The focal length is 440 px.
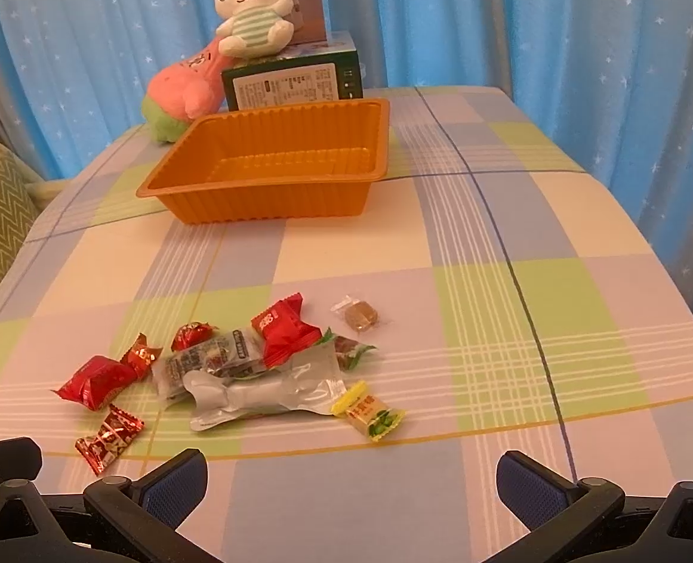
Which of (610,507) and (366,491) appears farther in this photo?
(366,491)

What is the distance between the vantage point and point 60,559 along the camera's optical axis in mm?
49

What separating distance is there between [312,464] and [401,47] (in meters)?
0.889

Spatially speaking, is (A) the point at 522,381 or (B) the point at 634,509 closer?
(B) the point at 634,509

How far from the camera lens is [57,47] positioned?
1007mm

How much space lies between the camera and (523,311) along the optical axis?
1.137 ft

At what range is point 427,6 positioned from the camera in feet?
2.689

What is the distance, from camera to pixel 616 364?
294 mm

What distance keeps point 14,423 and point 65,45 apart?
121.6 centimetres

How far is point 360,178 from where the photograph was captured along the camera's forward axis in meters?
0.414

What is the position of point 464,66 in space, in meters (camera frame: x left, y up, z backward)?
(-0.248, 0.472, -0.865)

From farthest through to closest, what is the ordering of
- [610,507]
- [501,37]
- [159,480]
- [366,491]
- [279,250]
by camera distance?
[501,37]
[279,250]
[366,491]
[159,480]
[610,507]

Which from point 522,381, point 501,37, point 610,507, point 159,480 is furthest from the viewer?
point 501,37

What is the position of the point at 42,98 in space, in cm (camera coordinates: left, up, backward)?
(98.3, 64.3, -113.4)

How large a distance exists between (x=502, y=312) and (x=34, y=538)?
1.138 ft

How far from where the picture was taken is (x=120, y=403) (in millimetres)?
317

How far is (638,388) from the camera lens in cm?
27.4

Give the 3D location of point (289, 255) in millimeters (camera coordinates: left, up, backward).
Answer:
(55, 26, -435)

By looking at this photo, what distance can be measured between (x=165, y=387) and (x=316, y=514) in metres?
0.145

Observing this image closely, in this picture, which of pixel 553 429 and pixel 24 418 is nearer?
pixel 553 429

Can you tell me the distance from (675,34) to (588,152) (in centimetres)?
36.3

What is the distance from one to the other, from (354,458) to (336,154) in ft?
1.397

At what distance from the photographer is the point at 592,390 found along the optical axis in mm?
280
